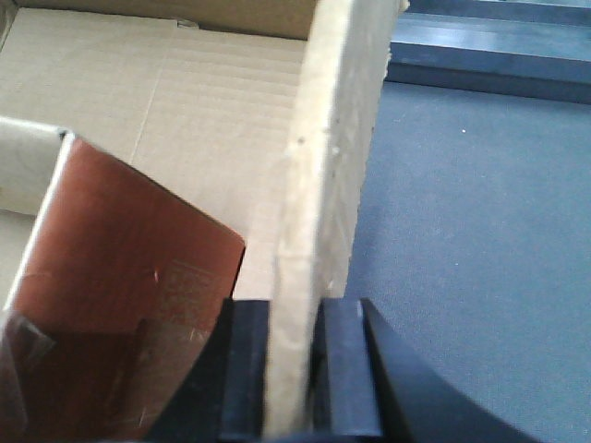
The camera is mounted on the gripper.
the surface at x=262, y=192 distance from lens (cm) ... 29.4
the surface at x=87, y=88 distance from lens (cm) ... 33.3
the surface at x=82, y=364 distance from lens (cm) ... 13.6
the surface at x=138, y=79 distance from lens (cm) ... 32.8
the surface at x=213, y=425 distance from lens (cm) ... 7.2
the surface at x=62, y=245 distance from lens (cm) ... 12.2
